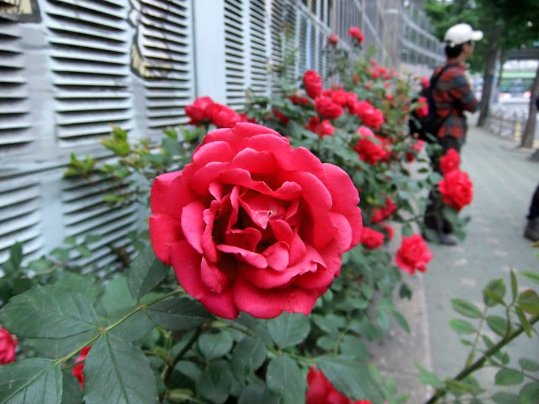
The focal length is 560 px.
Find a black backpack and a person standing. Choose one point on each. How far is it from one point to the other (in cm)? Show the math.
Black backpack: pixel (432, 117), depth ≈ 434.2 cm
Person standing: pixel (451, 112), depth ≈ 427.9 cm
Offset across the image ≈ 13.0 cm
Depth offset = 434.2 - 427.9 = 6.3 cm
Straight-line distance = √(offset across the image² + depth offset²) = √(13.0² + 6.3²) = 14.4 cm
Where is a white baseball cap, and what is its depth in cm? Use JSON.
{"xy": [461, 34], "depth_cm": 427.6}
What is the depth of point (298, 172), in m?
1.622
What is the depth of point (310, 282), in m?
1.612
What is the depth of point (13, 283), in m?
2.109
